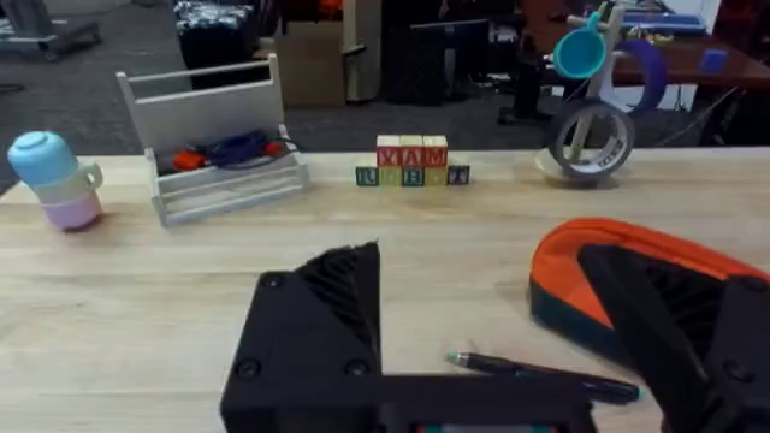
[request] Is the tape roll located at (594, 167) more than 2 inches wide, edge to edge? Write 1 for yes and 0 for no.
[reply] 1
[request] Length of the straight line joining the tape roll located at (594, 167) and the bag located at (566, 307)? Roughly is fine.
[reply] 11 inches
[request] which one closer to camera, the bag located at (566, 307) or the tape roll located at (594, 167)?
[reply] the bag
